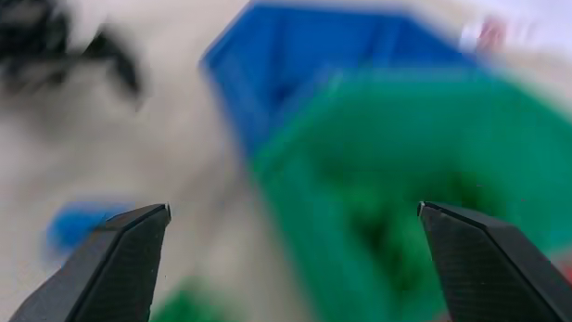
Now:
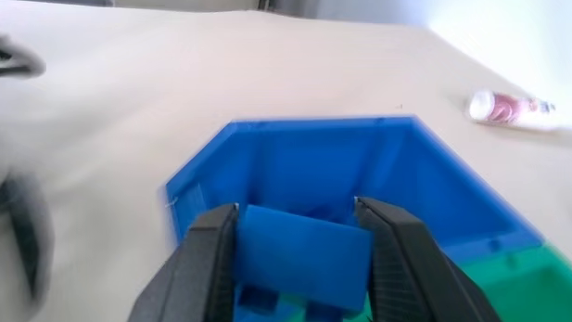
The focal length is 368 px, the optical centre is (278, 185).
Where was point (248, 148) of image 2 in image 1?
[268, 17]
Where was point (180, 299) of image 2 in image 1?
on the gripper
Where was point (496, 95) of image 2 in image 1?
[488, 21]
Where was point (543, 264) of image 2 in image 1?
[510, 87]
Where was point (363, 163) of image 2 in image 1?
[364, 46]
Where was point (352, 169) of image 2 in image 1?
[355, 51]
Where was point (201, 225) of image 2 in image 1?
on the gripper
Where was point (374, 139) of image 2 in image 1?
[373, 22]
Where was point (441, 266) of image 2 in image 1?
on the gripper
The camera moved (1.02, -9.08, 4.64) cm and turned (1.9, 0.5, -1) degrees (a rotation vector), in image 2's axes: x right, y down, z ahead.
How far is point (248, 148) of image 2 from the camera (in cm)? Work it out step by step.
Match in image 1: (268, 17)
Lens distortion: small
With the camera's turn undone = (268, 17) rotated by (-1.9, -0.5, 1) degrees = (268, 31)
Shift in y = 31 - 148 = -117 px
Pixels from centre = 31 - 185 = -154 px
Depth = (focal length × move down - pixels from centre × move ahead) / shift = (368 × (-9.08) - (-154) × 4.64) / (-117) = (-3341.44 - (-714.56)) / (-117) = -2626.88 / (-117) = 22.5 cm
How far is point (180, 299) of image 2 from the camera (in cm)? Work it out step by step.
Match in image 1: it moves with the camera, so can't triangulate
Estimated depth ≈ 6.2 cm
